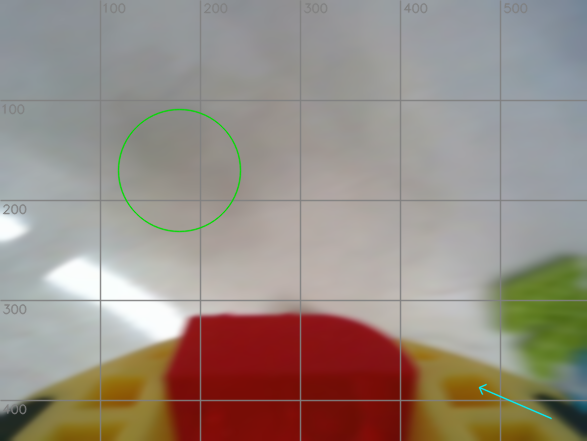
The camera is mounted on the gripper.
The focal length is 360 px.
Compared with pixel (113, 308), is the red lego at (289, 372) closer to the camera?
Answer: Yes
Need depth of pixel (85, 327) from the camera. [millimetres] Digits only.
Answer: 148
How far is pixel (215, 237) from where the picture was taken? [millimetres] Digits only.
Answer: 156
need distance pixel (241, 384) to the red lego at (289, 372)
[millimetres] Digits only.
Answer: 9
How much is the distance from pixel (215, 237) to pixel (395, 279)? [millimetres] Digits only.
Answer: 98
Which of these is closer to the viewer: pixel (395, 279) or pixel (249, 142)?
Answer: pixel (249, 142)
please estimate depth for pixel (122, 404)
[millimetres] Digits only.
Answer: 70
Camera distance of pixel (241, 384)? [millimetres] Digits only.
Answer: 63
